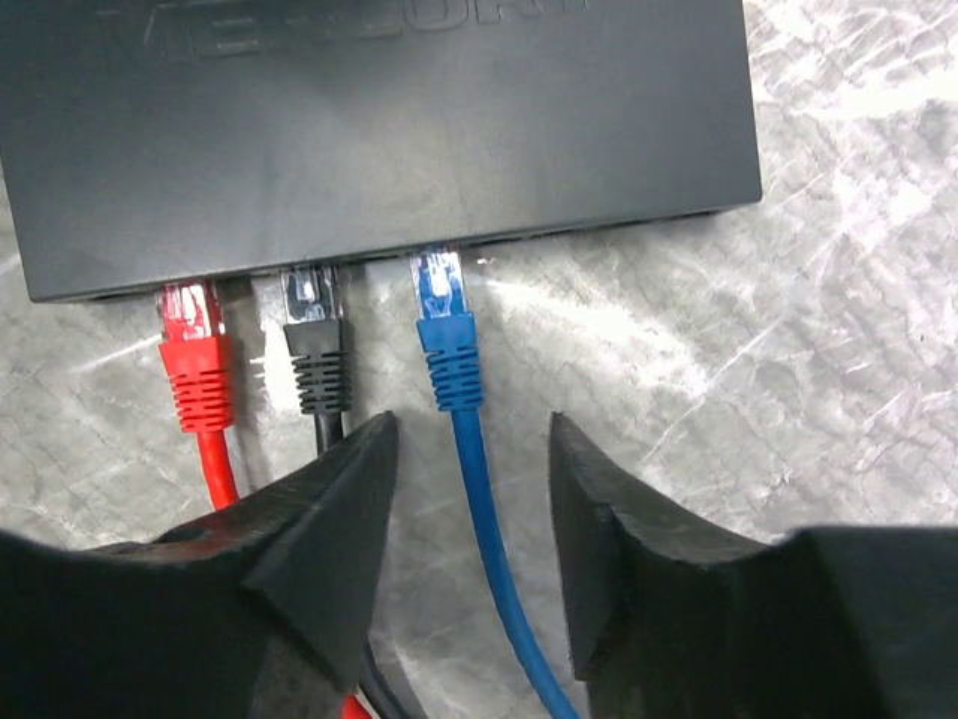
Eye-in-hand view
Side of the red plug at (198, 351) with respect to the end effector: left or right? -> left
